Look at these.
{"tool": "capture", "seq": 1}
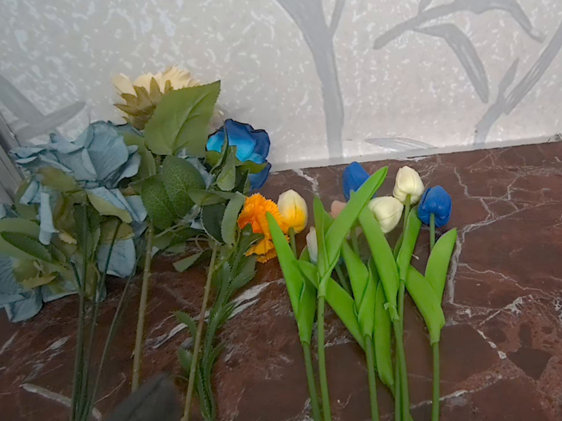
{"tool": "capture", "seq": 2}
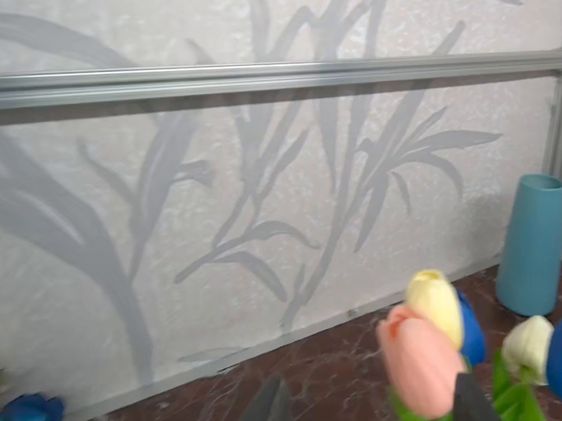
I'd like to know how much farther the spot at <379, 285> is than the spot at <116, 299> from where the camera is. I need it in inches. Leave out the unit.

5.4

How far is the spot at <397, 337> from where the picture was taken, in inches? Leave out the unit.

7.1

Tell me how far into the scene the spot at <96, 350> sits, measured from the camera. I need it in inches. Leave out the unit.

23.9

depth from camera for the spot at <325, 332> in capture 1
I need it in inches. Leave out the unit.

13.2

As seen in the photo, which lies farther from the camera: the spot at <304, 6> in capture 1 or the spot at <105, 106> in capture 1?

spot at <105, 106> in capture 1

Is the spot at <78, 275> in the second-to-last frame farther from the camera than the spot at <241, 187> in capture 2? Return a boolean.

false

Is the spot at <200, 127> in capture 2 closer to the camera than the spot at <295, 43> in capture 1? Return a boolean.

false

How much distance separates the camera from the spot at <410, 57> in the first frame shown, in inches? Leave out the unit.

17.8

